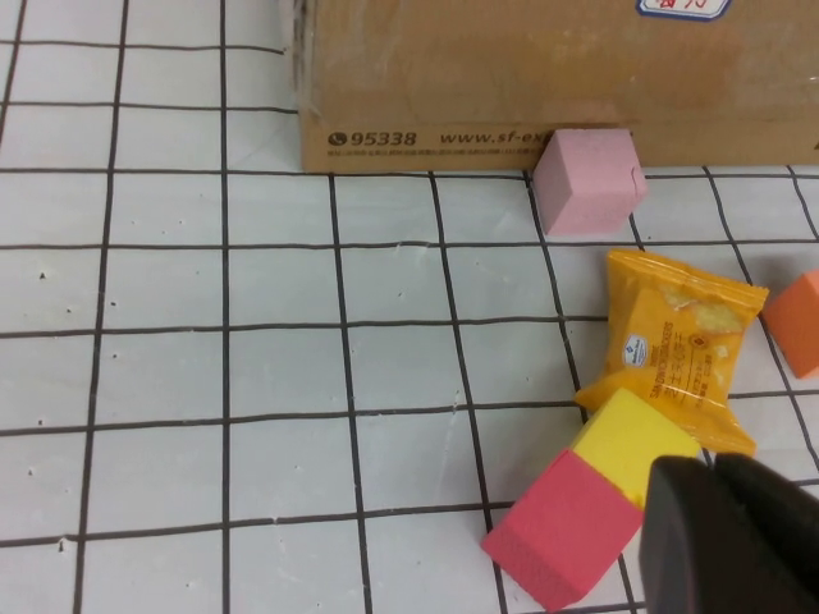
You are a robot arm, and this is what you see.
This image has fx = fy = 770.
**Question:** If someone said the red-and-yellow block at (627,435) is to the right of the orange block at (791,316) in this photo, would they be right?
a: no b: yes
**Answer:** a

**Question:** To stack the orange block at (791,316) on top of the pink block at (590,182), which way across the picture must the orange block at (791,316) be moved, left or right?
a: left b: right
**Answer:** a

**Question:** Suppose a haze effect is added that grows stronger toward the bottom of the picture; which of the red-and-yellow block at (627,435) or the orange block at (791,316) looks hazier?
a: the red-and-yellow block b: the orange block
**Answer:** a

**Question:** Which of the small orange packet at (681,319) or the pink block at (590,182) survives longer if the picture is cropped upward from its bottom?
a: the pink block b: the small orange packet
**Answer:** a

